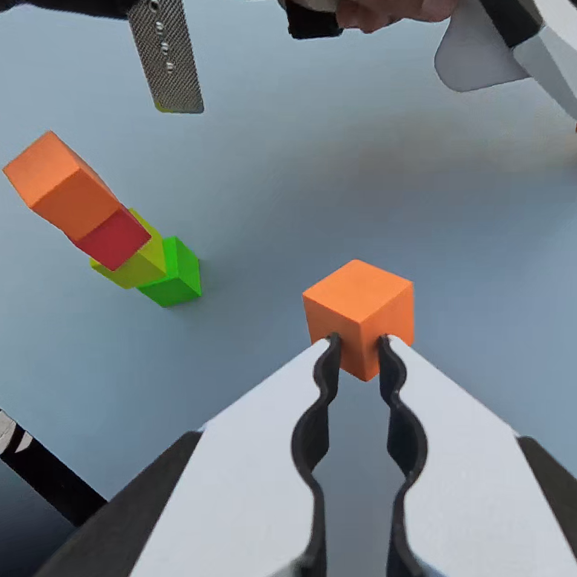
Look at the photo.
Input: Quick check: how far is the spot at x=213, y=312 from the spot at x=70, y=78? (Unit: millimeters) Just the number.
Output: 223
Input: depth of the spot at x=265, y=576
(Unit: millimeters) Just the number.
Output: 62
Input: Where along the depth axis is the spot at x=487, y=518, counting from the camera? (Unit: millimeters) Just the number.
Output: 67
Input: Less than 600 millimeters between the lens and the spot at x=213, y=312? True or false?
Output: True
